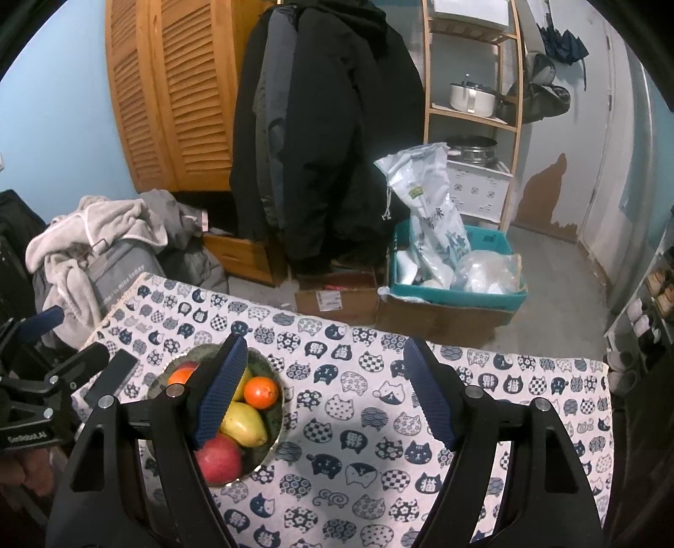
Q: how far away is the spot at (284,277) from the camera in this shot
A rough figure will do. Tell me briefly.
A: The spot at (284,277) lies at roughly 1.08 m from the camera.
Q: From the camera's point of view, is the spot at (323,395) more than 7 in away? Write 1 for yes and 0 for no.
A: 1
